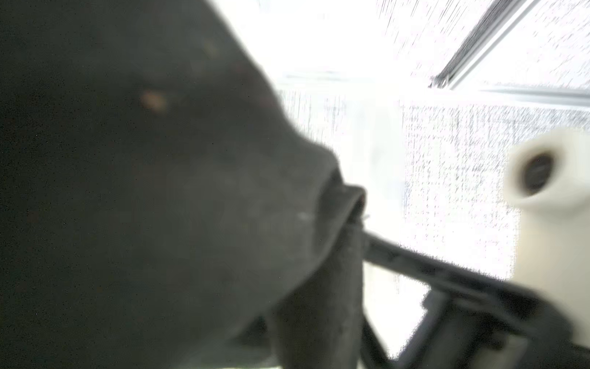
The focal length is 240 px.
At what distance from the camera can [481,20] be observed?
1.414ft

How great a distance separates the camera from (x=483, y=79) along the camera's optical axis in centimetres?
57.4

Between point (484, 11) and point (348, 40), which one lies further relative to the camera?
point (348, 40)

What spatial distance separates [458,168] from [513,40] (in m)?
0.261

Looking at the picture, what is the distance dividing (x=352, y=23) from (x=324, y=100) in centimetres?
18.0

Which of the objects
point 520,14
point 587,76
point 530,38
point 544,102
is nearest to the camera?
point 520,14

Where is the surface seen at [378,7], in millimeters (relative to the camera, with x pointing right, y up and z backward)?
(151, 295, -444)

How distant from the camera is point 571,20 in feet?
1.284

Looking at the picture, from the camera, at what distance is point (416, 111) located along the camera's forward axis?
625 mm

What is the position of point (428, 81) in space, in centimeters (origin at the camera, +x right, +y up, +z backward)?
(34.3, 24.5, -61.4)

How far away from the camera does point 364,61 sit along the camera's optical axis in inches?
23.29

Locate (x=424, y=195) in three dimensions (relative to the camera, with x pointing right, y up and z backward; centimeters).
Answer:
(32.9, -2.8, -59.2)

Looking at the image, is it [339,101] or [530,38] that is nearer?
[530,38]

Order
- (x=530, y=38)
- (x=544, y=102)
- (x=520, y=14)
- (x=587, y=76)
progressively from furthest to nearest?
(x=544, y=102), (x=587, y=76), (x=530, y=38), (x=520, y=14)

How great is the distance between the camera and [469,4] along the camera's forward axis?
1.337 ft

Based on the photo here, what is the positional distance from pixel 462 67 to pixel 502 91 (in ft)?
0.525

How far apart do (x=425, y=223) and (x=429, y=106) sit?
28.6 centimetres

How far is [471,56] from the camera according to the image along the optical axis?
0.497 m

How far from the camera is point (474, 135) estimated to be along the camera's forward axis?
600 millimetres

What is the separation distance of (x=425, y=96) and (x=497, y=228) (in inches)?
14.17

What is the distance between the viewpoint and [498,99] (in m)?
0.595

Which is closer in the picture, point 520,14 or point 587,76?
point 520,14

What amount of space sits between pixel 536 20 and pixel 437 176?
1.037 ft
